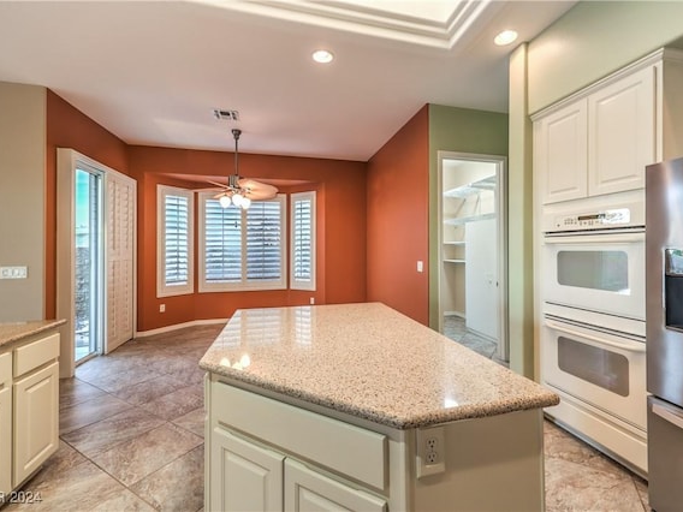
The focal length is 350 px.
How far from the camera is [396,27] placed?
2.38m

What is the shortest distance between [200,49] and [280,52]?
1.91 ft

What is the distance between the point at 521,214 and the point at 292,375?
83.2 inches

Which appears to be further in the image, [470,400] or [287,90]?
[287,90]

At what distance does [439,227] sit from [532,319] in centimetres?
125

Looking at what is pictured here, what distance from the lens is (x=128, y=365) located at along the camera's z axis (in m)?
3.91

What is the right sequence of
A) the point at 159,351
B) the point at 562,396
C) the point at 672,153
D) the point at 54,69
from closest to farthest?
1. the point at 672,153
2. the point at 562,396
3. the point at 54,69
4. the point at 159,351

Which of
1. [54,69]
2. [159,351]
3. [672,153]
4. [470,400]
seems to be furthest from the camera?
[159,351]

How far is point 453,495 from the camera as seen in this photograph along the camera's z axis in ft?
3.05

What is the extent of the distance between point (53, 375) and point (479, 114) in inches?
160

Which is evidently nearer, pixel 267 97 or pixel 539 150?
pixel 539 150

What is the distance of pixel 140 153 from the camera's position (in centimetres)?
501

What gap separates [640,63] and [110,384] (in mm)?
4643

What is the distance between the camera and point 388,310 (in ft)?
7.60

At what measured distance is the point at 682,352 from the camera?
1408mm

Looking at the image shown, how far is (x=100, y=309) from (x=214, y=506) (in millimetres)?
3794

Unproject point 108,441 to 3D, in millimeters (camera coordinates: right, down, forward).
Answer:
(-1547, 1242, 2406)

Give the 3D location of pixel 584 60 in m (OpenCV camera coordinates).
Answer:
(1.46, -1.17, 2.00)

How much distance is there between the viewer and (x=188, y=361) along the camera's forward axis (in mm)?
4025

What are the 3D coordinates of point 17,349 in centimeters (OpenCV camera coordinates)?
(-162, 47, 183)

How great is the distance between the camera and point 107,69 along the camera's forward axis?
2923mm

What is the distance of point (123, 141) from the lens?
4795 mm

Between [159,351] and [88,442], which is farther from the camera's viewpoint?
[159,351]
